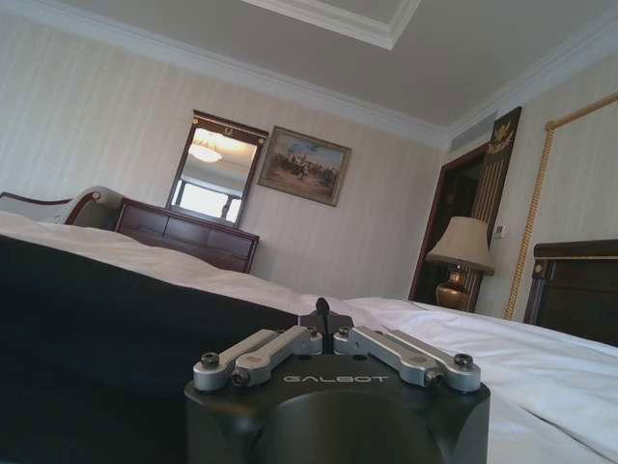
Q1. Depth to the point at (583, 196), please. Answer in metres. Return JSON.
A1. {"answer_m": 1.907}

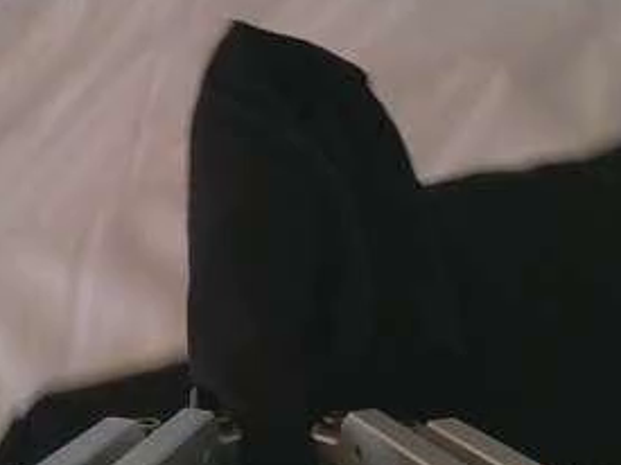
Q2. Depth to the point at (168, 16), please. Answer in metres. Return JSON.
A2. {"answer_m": 0.792}

